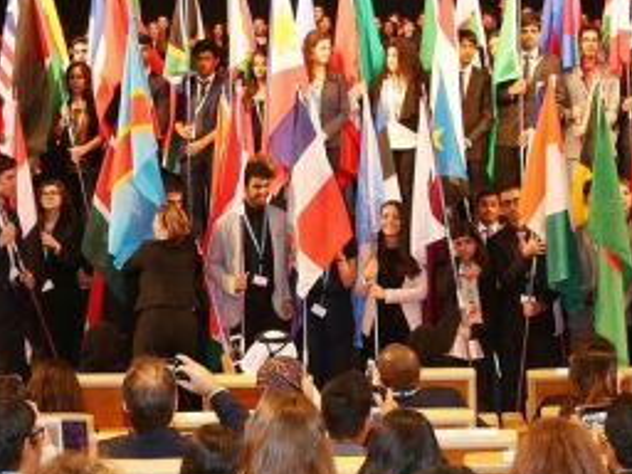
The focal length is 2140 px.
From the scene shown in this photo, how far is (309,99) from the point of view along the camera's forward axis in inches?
584

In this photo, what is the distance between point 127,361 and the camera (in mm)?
13456

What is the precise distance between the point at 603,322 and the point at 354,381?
506cm

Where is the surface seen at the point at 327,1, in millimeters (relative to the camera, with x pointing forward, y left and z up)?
(25715, -133, 2844)

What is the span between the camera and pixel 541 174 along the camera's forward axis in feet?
43.7

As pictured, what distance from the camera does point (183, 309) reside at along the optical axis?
13.2 m

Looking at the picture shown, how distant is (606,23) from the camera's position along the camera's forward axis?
1809cm

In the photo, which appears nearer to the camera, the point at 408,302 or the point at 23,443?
the point at 23,443

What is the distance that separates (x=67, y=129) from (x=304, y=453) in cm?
945

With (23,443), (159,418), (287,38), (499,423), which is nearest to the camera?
(23,443)

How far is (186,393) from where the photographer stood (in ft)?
44.8

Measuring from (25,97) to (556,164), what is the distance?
441 centimetres

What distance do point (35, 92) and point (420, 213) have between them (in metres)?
3.76

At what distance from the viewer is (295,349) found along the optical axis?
41.0ft

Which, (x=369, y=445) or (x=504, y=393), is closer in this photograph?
(x=369, y=445)

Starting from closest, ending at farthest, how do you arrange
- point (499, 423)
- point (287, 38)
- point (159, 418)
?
point (159, 418), point (499, 423), point (287, 38)

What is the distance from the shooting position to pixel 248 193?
1342 cm

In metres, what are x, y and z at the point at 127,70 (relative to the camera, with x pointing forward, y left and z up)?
(14.30, 1.26, 1.11)

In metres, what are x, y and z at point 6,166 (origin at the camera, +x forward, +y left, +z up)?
(14.32, 2.06, 0.47)

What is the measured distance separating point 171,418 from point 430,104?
7376 millimetres

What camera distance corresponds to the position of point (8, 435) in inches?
265

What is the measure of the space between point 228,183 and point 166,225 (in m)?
0.47
